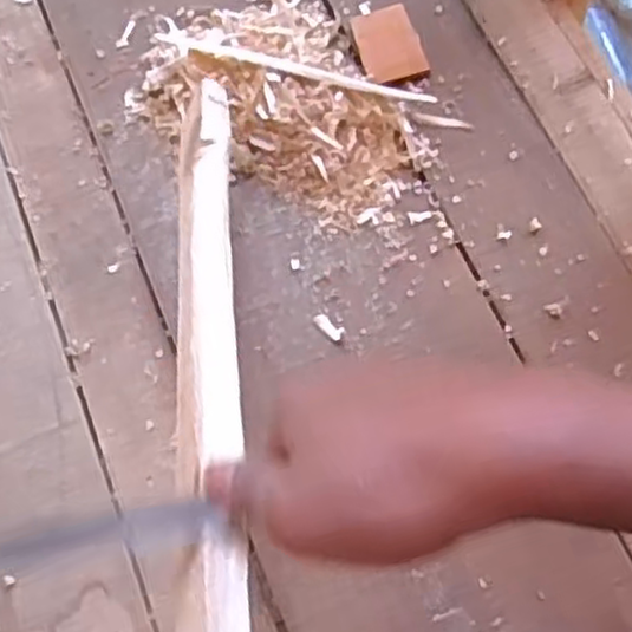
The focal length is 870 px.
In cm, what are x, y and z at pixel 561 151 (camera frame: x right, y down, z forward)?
(17.0, -11.4, 59.7)

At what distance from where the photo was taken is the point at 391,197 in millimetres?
590

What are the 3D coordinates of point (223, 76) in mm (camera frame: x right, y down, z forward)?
(-64, -168, 605)

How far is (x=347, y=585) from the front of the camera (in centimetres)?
49.9

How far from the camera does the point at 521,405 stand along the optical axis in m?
0.261

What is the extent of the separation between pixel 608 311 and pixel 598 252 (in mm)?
42

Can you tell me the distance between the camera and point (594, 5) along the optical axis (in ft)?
3.767

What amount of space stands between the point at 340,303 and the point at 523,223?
13.4cm

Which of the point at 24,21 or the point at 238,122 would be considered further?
the point at 24,21

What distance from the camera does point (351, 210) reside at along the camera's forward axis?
587 millimetres

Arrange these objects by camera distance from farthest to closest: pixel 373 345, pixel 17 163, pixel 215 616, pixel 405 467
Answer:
pixel 17 163
pixel 373 345
pixel 215 616
pixel 405 467

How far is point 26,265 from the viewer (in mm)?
591

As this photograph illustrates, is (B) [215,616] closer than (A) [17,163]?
Yes

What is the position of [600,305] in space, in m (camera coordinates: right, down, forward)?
(0.183, -0.007, 0.558)

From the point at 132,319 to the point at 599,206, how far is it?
0.321 metres

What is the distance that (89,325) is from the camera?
573 mm

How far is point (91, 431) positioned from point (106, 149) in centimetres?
20.4

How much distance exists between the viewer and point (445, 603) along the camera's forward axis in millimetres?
498

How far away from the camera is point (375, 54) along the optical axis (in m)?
0.628

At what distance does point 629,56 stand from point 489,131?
642 mm

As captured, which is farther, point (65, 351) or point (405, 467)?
point (65, 351)

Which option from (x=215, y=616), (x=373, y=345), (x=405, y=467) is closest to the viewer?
(x=405, y=467)

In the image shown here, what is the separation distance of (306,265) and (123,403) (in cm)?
14.7
